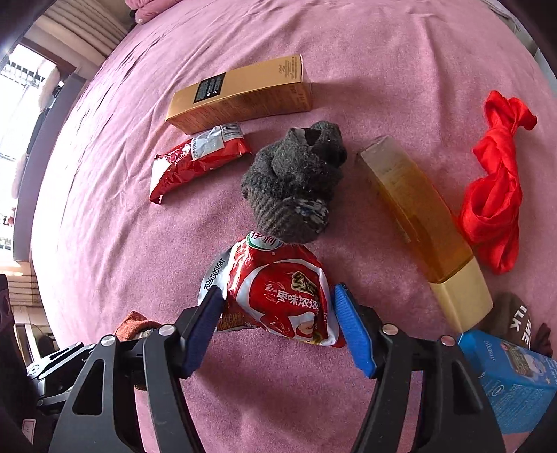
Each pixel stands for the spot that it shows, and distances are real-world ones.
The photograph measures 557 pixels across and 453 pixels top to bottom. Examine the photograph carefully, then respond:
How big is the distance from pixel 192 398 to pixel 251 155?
0.22 metres

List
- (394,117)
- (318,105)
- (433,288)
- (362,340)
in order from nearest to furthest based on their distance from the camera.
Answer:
1. (362,340)
2. (433,288)
3. (394,117)
4. (318,105)

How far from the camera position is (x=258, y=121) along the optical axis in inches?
6.33

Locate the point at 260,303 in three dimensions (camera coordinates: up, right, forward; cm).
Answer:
(-3.4, -0.8, 10.2)

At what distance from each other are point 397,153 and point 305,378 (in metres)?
0.15

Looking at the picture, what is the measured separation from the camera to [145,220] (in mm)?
189

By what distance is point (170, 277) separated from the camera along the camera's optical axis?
0.17 meters

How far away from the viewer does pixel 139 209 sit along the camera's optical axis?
0.20 metres

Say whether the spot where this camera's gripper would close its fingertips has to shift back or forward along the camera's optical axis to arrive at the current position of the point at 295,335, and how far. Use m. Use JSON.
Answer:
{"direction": "back", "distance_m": 0.028}

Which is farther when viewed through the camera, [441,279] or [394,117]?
[394,117]

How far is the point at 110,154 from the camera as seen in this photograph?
9.68 inches

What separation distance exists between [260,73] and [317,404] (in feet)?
0.79

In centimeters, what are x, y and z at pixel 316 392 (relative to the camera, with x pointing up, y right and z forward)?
(-10.7, 2.7, 11.4)

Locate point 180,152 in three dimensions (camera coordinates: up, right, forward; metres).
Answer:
(0.068, -0.080, 0.155)

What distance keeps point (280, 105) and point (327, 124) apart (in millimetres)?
59

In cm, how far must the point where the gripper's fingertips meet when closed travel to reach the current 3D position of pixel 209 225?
7.5

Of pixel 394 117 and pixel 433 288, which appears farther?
pixel 394 117

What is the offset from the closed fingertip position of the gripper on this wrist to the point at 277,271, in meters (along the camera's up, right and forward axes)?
(0.017, -0.001, -0.020)

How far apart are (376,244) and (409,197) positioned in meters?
0.04

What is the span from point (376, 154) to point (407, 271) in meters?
0.07

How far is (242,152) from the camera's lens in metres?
0.14

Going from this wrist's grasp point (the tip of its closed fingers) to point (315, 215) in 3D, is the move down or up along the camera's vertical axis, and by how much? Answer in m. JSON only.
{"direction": "up", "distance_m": 0.046}

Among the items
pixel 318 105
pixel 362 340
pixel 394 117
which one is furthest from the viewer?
pixel 318 105

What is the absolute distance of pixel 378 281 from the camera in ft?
0.38

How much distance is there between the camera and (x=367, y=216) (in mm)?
123

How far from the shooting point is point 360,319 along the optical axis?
82 millimetres
